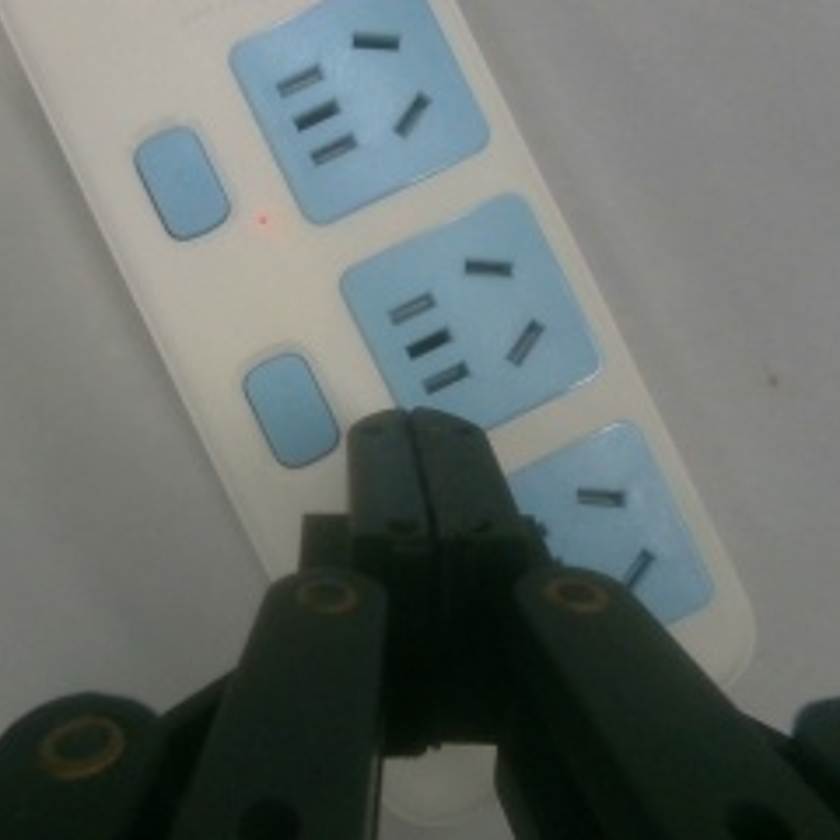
Operator: Give the true size of the blue switch located at 180,180 along its longest axis. Report lengths in inches.
Robot: 0.7
Operator: Any idea how wide the blue switch located at 180,180 is (inches)?
Robot: 0.4
Operator: How much distance separates the camera from the power strip located at 330,218 (inches)?
Robot: 4.9
Operator: Estimate, in the real 3D scene, the distance from the blue switch located at 180,180 to the power strip located at 330,218. Report lengths in inches.
Robot: 1.0
